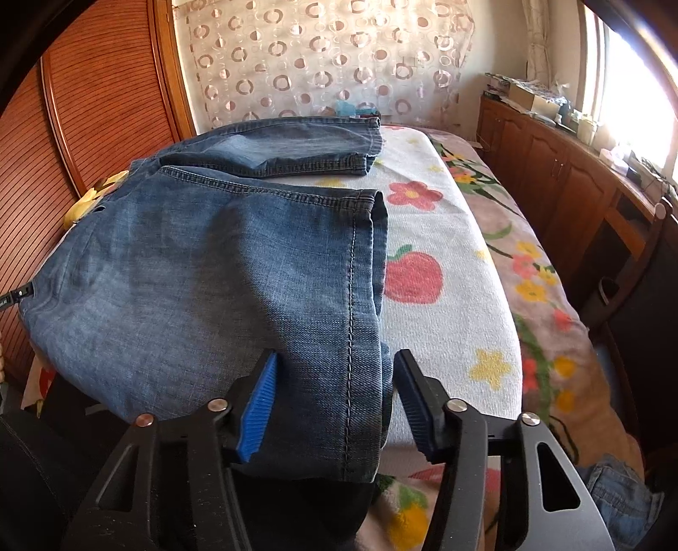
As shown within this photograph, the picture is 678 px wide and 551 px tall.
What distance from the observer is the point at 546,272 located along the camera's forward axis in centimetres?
47.1

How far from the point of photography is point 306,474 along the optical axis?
9.5cm

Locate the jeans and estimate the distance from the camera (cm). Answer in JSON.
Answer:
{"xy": [190, 275], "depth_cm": 15.9}

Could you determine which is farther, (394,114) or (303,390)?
(394,114)

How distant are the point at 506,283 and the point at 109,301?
0.60 m

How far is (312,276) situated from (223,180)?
0.14 metres

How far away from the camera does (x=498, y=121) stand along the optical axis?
129.7 centimetres

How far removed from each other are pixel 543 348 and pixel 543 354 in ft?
0.05

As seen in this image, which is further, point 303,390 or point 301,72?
point 301,72

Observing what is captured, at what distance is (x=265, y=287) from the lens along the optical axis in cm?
13.4

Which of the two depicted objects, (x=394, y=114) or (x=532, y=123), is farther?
(x=394, y=114)

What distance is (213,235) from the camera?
17.3 cm

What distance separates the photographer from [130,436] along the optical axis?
0.167 feet

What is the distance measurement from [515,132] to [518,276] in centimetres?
138.4

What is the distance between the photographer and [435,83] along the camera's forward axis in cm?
140.9

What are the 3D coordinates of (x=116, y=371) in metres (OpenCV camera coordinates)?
(-0.131, 0.047, 0.114)

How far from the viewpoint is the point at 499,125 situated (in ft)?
4.27

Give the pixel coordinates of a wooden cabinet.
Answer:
[558,169]

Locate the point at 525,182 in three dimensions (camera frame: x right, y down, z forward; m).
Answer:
(1.107, -0.648, 1.161)

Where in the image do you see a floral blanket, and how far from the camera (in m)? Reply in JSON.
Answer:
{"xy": [546, 314], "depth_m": 0.398}
